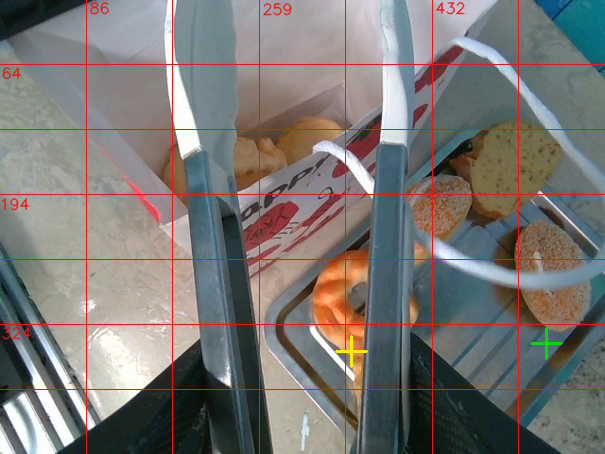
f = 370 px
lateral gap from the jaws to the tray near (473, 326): Right 17.6 cm
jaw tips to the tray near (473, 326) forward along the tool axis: 22.9 cm
